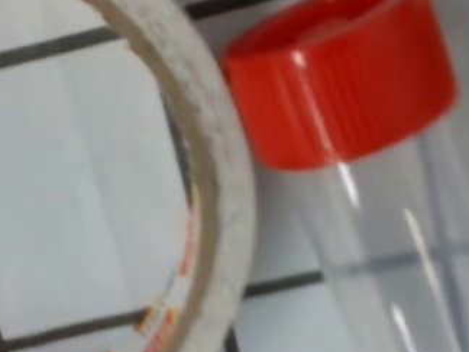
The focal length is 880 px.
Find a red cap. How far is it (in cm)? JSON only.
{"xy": [343, 74], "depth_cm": 11.2}
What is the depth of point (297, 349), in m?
0.155
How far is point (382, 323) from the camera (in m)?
0.153
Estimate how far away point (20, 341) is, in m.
0.155
